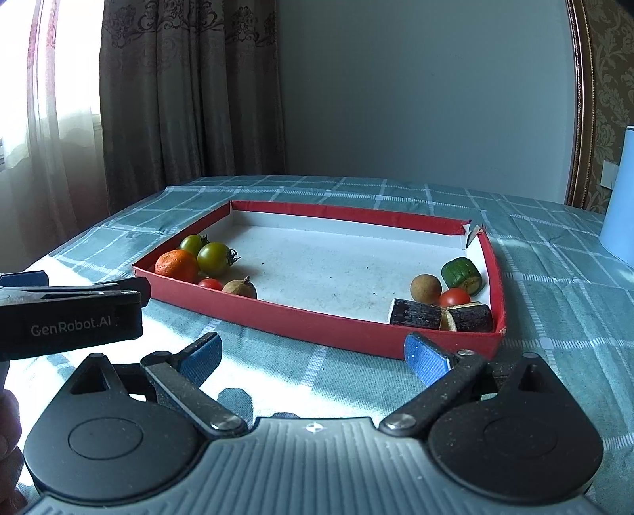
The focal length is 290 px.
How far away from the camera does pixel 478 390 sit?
0.077m

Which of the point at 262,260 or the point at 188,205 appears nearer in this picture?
the point at 262,260

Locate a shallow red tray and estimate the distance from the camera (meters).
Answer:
[317,323], 0.189 meters

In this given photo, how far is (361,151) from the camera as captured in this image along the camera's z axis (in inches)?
46.49

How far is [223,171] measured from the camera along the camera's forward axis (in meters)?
1.040

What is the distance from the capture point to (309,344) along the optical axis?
8.12 inches

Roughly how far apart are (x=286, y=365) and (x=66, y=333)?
13.9 cm

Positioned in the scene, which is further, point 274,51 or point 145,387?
point 274,51

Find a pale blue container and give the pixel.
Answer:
(620,214)

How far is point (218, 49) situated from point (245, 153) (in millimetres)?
471

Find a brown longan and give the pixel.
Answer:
(240, 288)

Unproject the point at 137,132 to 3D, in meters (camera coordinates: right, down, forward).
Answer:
(-0.570, -0.427, 0.770)

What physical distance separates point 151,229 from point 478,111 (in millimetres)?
1086

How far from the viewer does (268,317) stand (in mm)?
204

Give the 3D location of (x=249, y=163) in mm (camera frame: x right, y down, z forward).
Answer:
(-274, -431, 1206)

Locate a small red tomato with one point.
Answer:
(210, 283)

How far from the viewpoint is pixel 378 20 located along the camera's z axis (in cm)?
86.4

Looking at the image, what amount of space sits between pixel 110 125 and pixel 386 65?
1.006 meters

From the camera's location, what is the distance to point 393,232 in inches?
13.30

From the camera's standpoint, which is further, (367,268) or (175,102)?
(175,102)

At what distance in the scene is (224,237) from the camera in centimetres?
36.6
